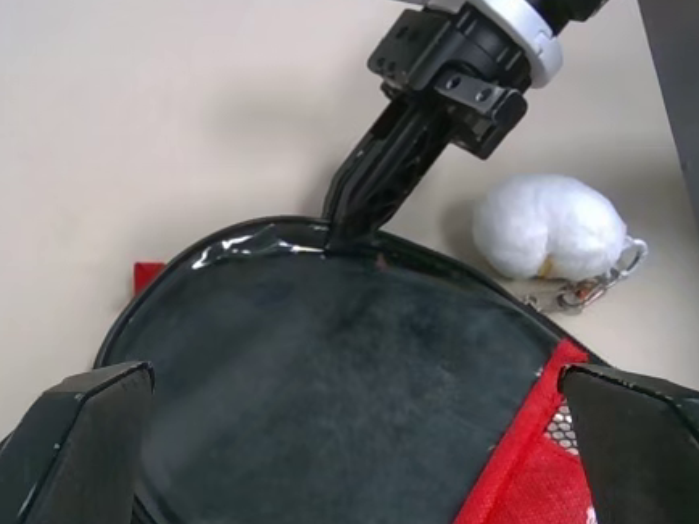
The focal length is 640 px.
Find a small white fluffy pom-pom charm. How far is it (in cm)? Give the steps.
Location: (548, 226)
Edges: (473, 223), (626, 231)
Apparent size = √((626 − 473)² + (231 − 223)²) = 153 px
True size ≈ 6.3 cm
Distance = focal length × true size / apparent size = 640 × 6.3 / 153 = 26.4 cm
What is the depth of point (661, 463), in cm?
7.6
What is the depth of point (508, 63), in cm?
23.6
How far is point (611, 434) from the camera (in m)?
0.089
